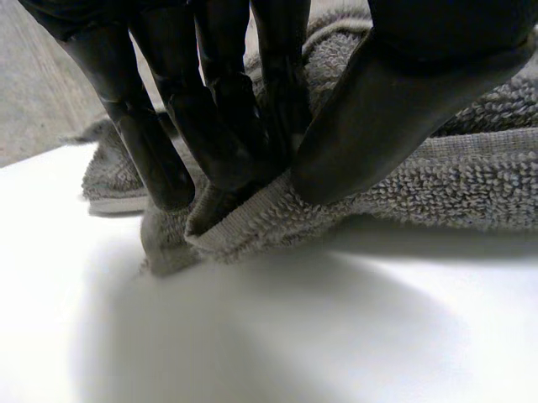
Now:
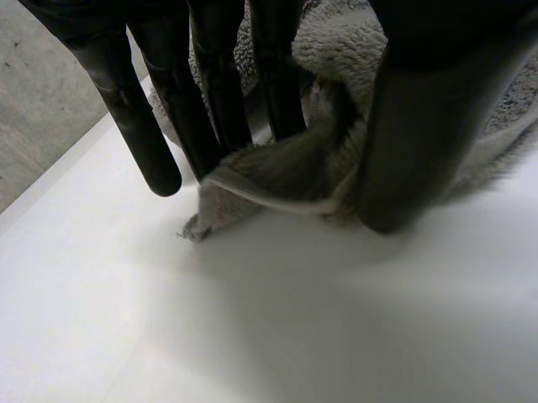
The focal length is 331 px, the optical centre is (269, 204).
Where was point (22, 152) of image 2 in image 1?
[74, 110]
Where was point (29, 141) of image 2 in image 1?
[85, 103]
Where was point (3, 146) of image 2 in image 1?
[60, 98]
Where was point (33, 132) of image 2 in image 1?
[94, 96]
